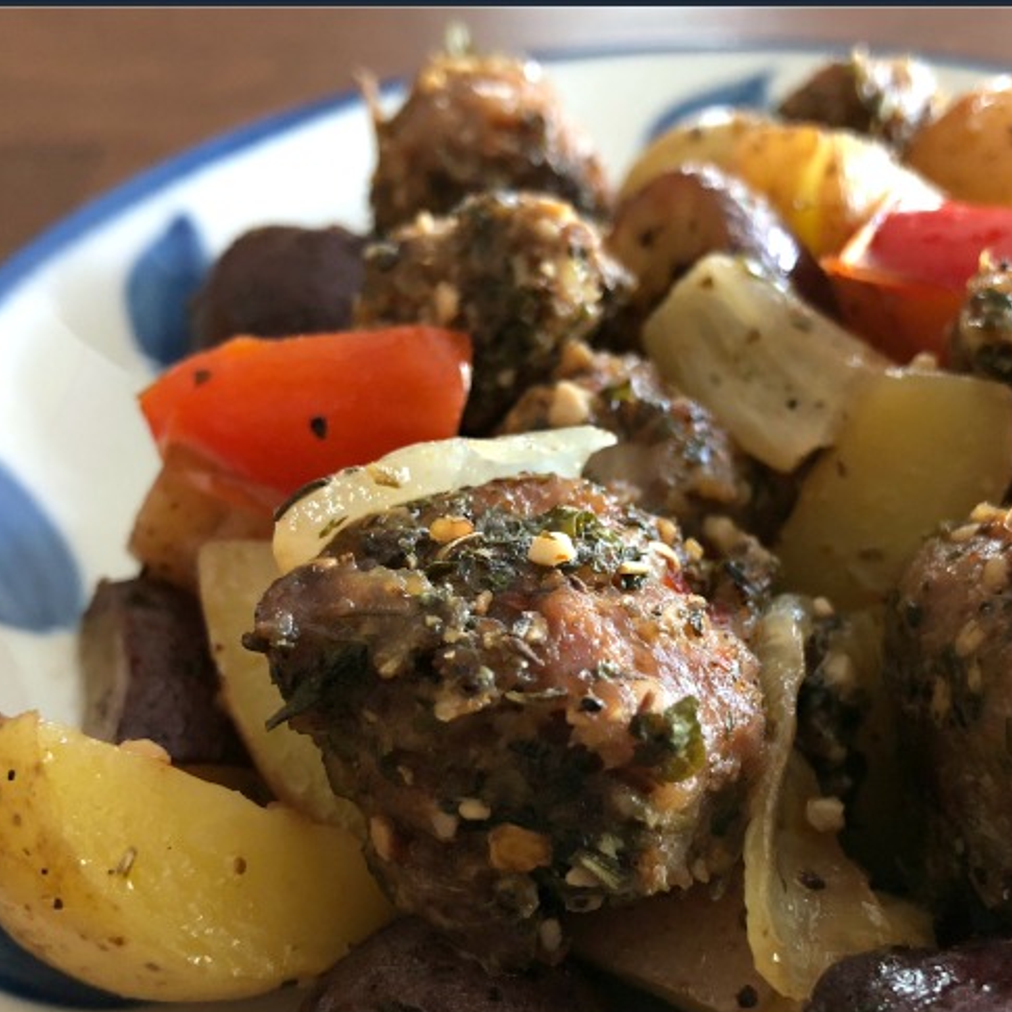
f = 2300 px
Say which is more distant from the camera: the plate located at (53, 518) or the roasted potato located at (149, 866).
the plate
